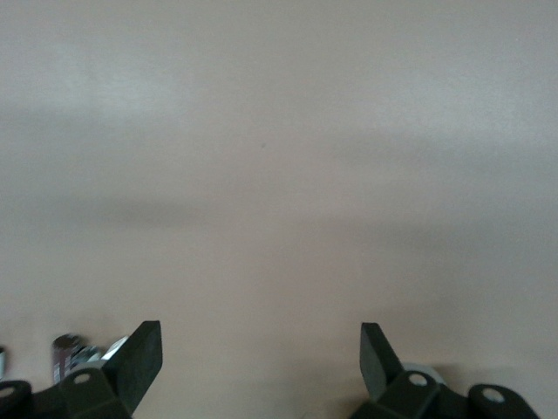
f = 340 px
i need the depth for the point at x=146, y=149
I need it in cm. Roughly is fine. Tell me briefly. Roughly 38 cm from the viewpoint.
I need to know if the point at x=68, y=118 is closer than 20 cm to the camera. no
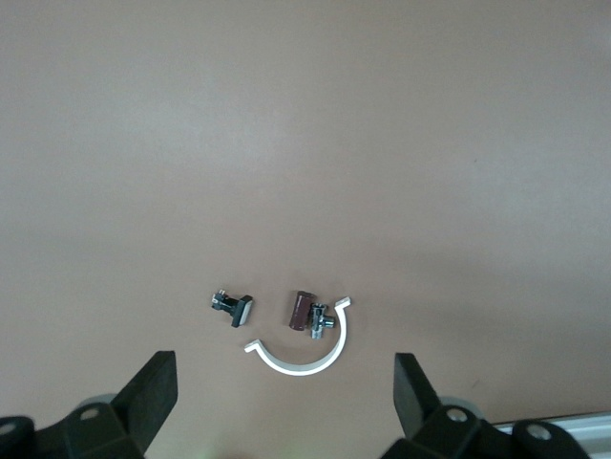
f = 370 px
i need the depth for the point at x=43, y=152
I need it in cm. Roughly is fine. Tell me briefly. Roughly 62 cm from the viewpoint.
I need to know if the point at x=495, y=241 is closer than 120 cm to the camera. yes
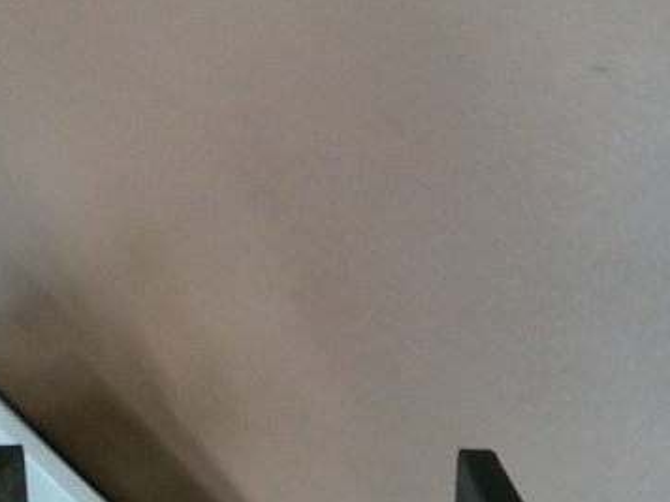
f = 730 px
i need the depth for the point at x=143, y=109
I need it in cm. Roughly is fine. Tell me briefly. Roughly 37 cm from the viewpoint.
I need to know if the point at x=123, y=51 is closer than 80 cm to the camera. yes
